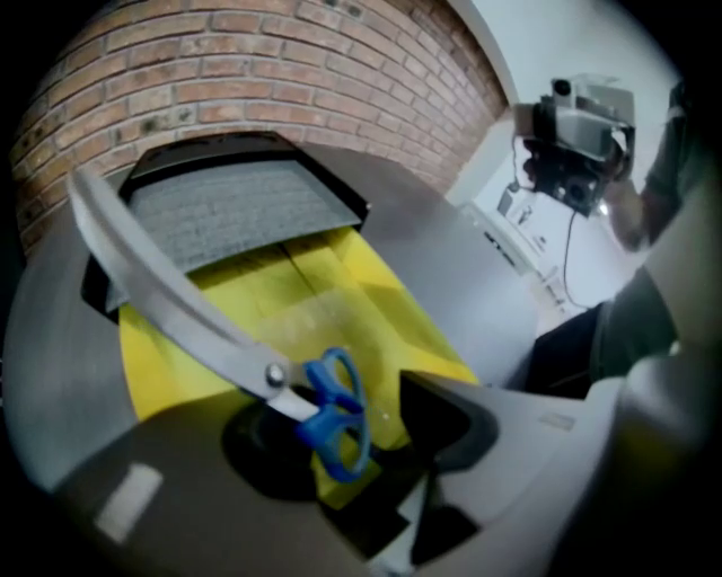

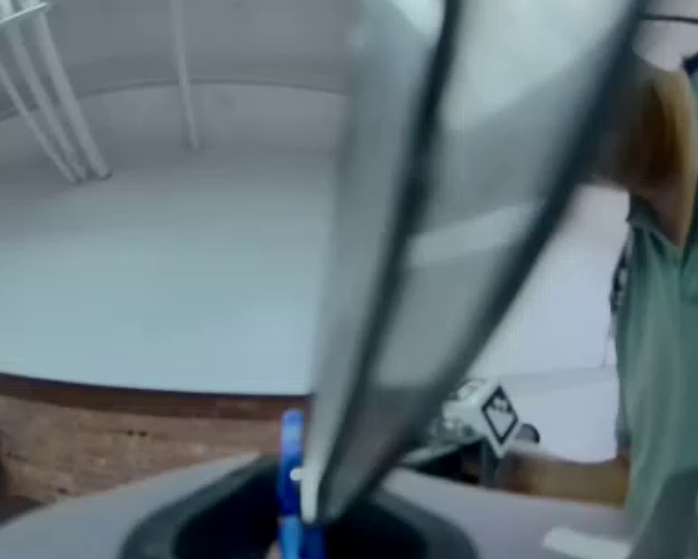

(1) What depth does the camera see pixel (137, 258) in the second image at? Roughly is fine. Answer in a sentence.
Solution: Pixel (137, 258) in the second image lies at roughly 1185mm from the camera.
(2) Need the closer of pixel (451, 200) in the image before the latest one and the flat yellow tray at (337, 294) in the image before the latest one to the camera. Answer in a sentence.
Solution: Out of pixel (451, 200) in the image before the latest one and the flat yellow tray at (337, 294) in the image before the latest one, closest to the camera is the flat yellow tray at (337, 294) in the image before the latest one.
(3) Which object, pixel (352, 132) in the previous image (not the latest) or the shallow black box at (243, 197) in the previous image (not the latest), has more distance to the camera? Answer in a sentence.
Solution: Of pixel (352, 132) in the previous image (not the latest) and the shallow black box at (243, 197) in the previous image (not the latest), the one farther from the camera is pixel (352, 132) in the previous image (not the latest).
